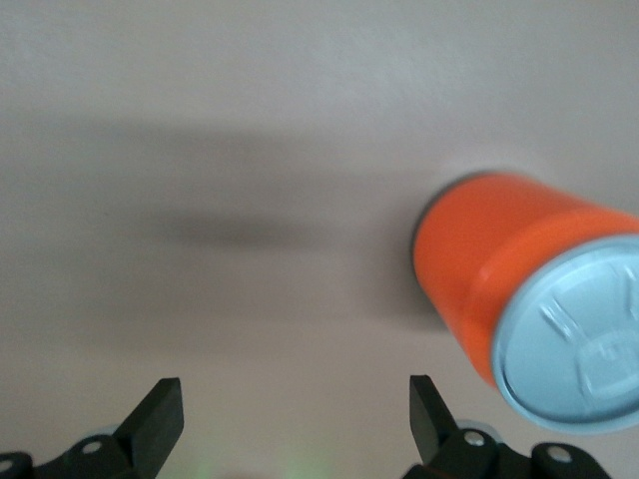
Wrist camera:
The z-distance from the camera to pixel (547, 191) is 334 millimetres.
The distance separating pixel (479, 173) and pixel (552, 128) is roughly 90 millimetres.
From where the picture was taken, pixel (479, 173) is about 435 millimetres away.
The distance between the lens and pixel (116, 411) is 544 millimetres.
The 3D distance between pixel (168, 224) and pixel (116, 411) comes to 301 millimetres.
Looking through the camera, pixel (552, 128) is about 420 millimetres away.
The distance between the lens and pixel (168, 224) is 450 millimetres.
